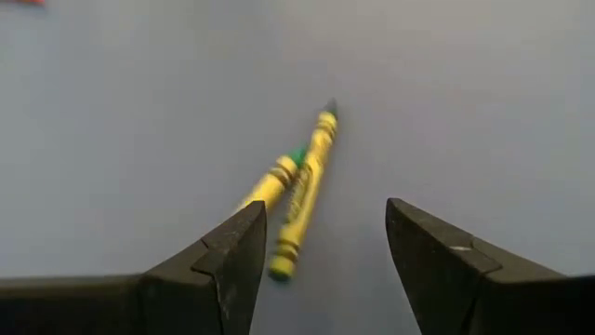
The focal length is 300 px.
gripper pushed 3.2 centimetres where it points... still short of the yellow-green crayon at (307, 186)? Write 1 for yes and 0 for no.
Answer:
0
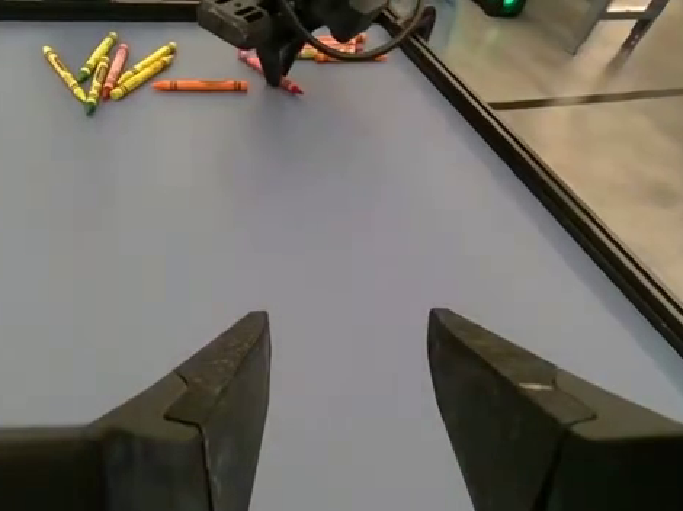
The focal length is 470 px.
gripper pushed 70 centimetres where it points... still short of the red crayon at (297, 92)? Write 1 for yes and 0 for no.
Answer:
0
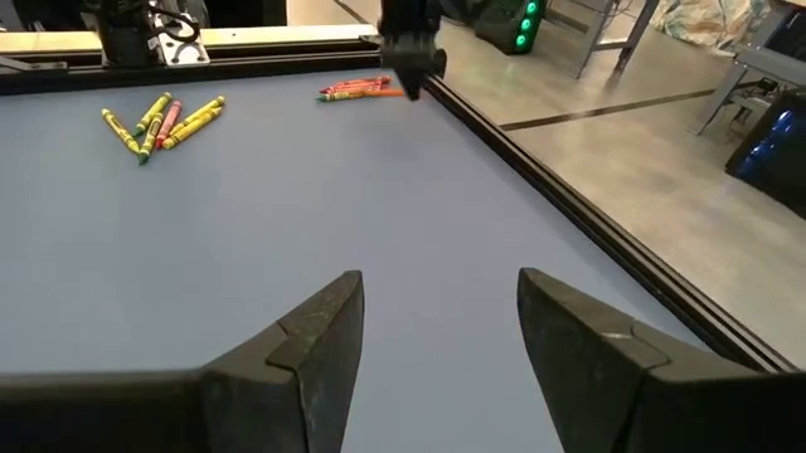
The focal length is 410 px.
gripper pushed 80 centimetres where it points... still short of the yellow crayon at (178, 137)? Write 1 for yes and 0 for no.
Answer:
0
